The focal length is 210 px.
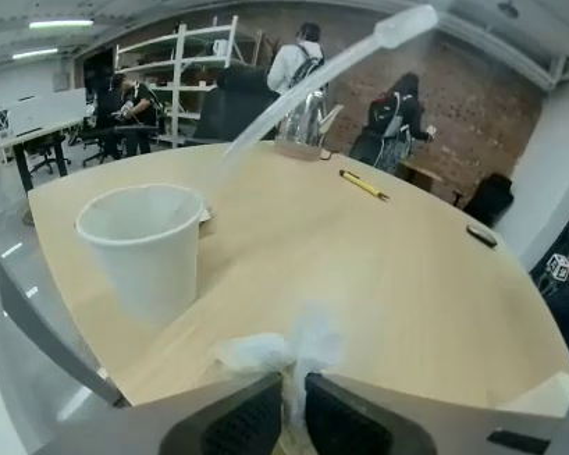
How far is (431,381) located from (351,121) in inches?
125.35

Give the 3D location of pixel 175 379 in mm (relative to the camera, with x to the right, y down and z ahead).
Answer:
(-61, 79, 88)

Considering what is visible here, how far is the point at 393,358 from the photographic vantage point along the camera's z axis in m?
0.124

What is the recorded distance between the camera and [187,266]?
0.116 m

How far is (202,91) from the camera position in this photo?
3.120m

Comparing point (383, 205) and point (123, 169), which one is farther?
point (383, 205)

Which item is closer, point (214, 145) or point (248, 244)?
point (248, 244)

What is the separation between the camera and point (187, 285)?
121 millimetres

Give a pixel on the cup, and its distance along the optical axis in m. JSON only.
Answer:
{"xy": [142, 248], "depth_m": 0.090}

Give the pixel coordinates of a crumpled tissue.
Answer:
(280,349)

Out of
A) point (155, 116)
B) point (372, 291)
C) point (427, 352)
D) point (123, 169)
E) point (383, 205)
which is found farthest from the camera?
point (155, 116)

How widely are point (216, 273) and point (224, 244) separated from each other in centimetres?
4.2

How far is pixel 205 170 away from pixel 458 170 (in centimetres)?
326.8

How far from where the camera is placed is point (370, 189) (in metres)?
0.478

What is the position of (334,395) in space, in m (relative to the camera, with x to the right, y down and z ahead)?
(0.021, 0.068, 0.067)

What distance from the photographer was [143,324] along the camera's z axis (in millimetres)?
111

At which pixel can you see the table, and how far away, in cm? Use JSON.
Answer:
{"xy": [395, 283], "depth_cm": 20.4}

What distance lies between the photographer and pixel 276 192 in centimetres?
34.1

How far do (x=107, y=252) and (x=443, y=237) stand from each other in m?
0.497

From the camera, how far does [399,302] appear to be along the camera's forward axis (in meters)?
0.178
